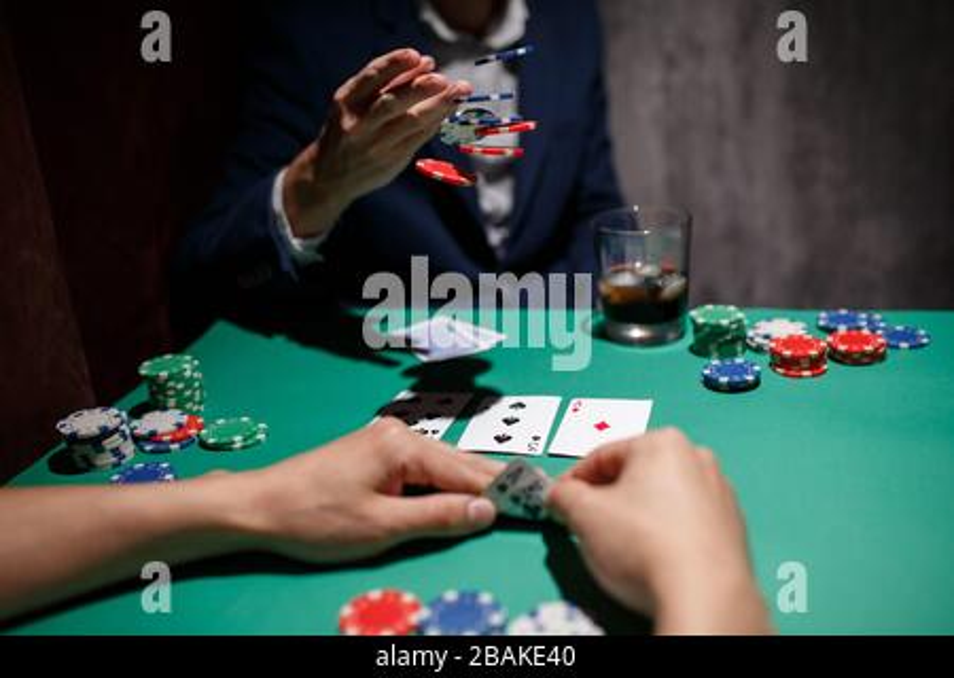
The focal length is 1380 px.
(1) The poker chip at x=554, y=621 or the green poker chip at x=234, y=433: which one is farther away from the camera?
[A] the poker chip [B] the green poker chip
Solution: B
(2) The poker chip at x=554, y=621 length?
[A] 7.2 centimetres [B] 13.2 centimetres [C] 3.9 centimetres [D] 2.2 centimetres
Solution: C
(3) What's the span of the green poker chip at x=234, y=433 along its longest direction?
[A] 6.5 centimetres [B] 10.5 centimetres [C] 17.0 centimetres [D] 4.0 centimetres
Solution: D
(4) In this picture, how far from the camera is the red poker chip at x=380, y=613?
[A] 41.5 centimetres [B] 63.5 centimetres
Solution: B
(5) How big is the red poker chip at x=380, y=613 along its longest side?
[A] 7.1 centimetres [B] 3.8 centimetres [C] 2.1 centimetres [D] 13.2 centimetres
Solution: B
